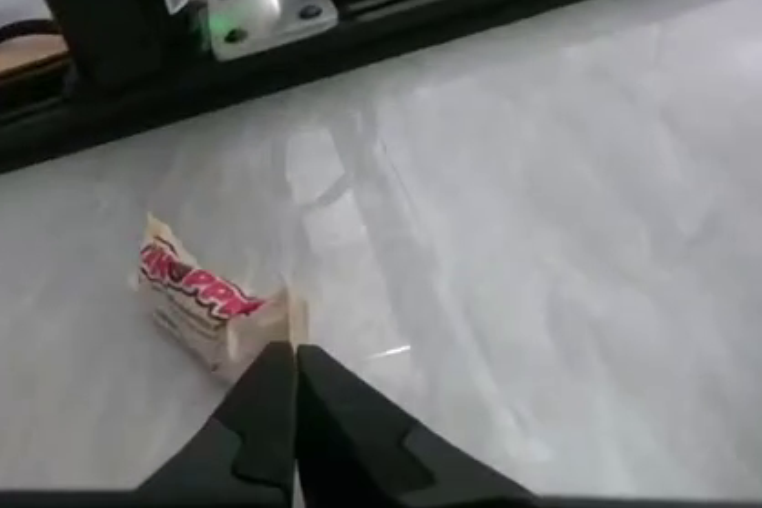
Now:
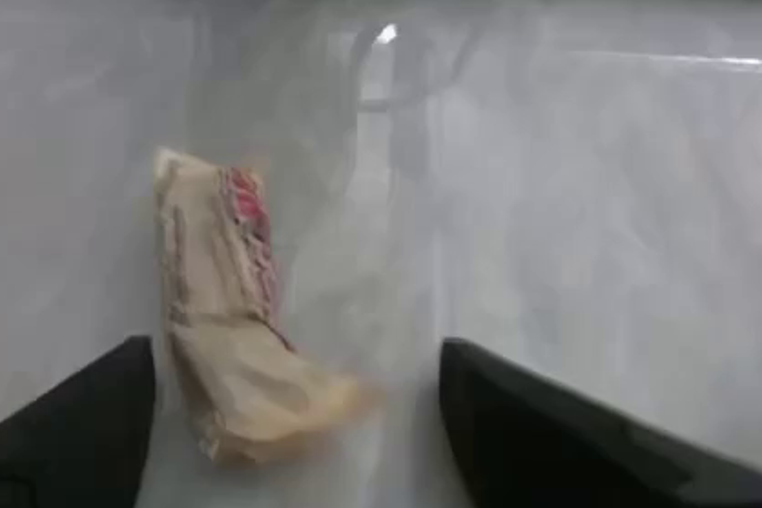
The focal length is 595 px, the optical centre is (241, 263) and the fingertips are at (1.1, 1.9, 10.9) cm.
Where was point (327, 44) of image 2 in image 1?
[242, 176]
